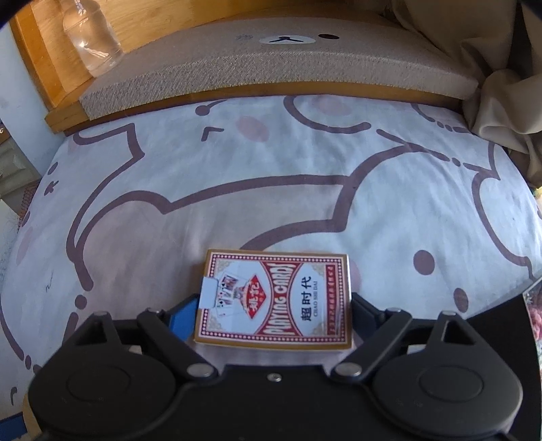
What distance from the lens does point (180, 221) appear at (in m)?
0.185

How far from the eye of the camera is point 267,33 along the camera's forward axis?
258 mm

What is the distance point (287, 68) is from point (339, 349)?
0.272 meters

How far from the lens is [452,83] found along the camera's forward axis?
23.8cm

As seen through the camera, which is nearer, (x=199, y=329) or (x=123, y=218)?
(x=199, y=329)

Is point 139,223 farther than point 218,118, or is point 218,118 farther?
point 218,118

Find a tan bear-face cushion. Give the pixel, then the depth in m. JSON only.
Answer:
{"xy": [271, 64], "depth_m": 0.231}

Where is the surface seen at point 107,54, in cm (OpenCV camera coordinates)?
(-23.9, -25.4, 22.4)

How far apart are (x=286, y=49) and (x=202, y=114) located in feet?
0.394

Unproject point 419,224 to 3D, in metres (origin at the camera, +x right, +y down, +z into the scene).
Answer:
(0.116, -0.008, 0.182)

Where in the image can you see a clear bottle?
(91,37)

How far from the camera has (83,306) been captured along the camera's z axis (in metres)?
0.149

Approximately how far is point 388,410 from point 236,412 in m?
0.032

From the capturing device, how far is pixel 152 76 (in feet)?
0.719

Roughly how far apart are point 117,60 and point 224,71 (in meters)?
0.184

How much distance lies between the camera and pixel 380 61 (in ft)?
0.740

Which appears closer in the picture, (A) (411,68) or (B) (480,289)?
(B) (480,289)

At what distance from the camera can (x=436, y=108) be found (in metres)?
0.282

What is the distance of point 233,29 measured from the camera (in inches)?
11.02
